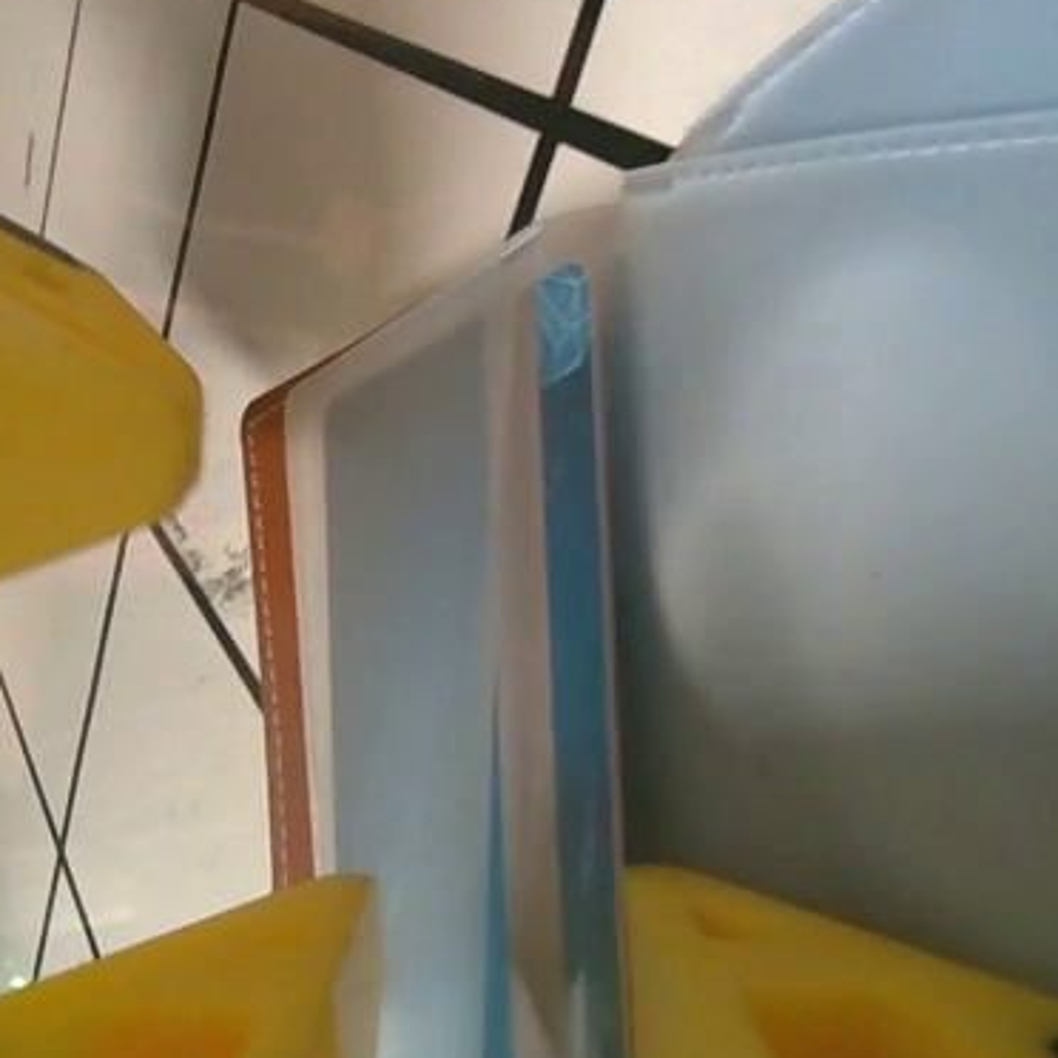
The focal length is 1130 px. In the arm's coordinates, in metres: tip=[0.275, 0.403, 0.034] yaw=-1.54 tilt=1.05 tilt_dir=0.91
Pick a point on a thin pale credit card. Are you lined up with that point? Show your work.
Thin pale credit card: pixel (536, 678)
Spot straight below the gripper: (538, 922)
Error right in the picture: about -0.002 m
Error up in the picture: about 0.021 m
Picture right, in the arm's axes = (cos(yaw), sin(yaw)) = (cos(-1.54), sin(-1.54)) = (0.031, -1.000)
Picture up, in the arm's axes = (-sin(yaw), cos(yaw)) = (1.000, 0.031)
Move = error right * picture right + error up * picture up = -0.002 * (0.031, -1.000) + 0.021 * (1.000, 0.031) = (0.021, 0.003) m
New position = tip + move = (0.275, 0.403) + (0.021, 0.003) = (0.296, 0.406) m
Length of the move = sqrt(0.021^2 + 0.003^2) = 0.021 m
Lined up (within 0.02 m)? 0.021 >= 0.02, so no
